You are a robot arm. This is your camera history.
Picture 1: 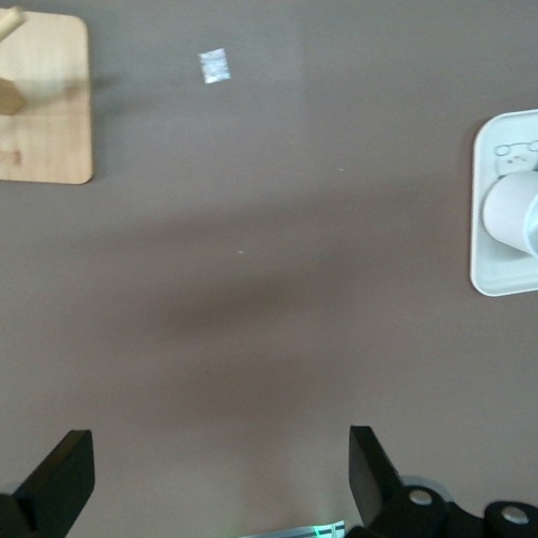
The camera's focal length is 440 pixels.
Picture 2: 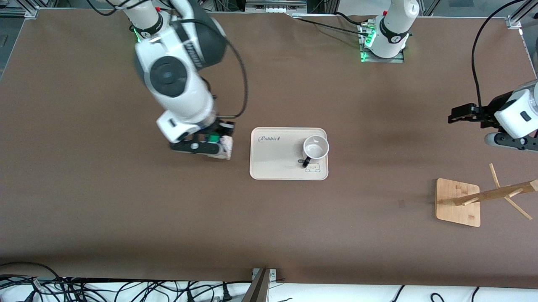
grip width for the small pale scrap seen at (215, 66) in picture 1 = 3cm
